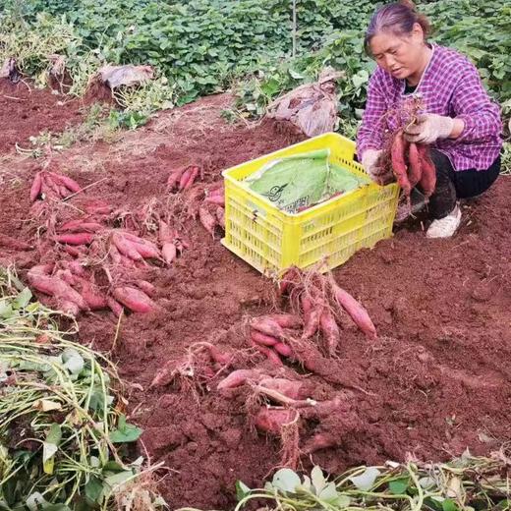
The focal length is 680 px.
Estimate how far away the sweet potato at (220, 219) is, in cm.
398.5
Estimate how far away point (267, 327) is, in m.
2.971
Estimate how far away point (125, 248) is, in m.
3.697
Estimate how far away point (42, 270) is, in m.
3.562
